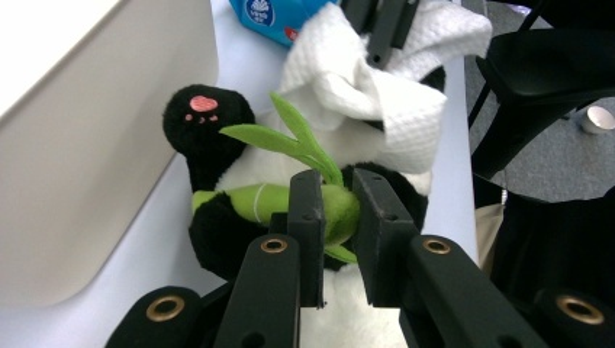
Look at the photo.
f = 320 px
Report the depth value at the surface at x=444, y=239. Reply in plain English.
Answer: Its depth is about 7.3 centimeters.
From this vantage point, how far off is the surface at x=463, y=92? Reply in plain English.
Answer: Around 34.4 centimeters.
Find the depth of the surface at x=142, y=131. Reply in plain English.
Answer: Roughly 21.0 centimeters.
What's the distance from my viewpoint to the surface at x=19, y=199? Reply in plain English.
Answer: The camera is 13.6 centimeters from the surface at x=19, y=199.
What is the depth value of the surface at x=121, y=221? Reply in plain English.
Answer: It's roughly 22.5 centimeters from the lens.
